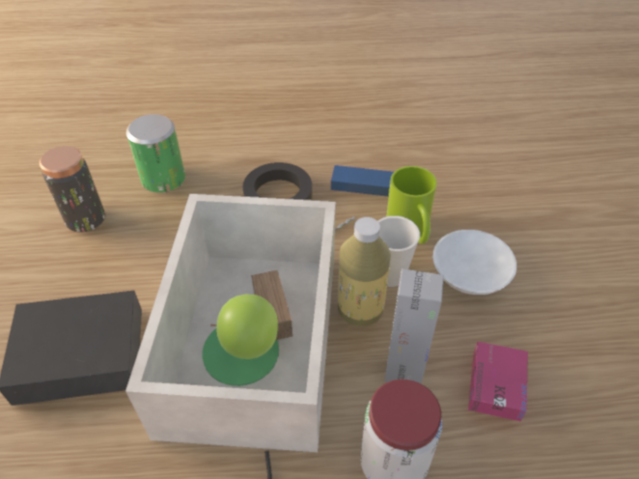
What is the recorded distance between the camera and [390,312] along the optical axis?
843mm

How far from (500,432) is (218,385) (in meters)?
0.352

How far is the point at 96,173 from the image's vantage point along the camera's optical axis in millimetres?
1042

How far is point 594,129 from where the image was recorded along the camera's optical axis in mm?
1119

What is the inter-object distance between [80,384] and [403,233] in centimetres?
46.6

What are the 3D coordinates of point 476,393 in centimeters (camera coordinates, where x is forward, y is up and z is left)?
(72.6, -18.7, -19.0)

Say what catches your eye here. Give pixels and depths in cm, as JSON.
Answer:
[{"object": "bottle", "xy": [363, 274], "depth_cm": 74.4}, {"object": "box", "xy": [499, 381], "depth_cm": 73.6}, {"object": "can", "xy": [156, 153], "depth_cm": 94.2}]

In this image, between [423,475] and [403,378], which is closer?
[423,475]

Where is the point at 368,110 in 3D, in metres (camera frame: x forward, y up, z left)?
(1.161, 0.247, -0.094)

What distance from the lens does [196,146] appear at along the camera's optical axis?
3.577ft

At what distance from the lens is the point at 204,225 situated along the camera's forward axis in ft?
2.817

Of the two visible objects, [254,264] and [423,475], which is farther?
[254,264]

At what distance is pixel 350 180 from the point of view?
99.7cm

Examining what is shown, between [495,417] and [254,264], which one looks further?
[254,264]

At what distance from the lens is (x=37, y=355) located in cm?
74.6

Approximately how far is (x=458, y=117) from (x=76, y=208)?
2.284 feet

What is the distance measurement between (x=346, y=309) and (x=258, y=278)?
0.127m

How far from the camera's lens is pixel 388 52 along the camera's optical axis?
4.270 ft
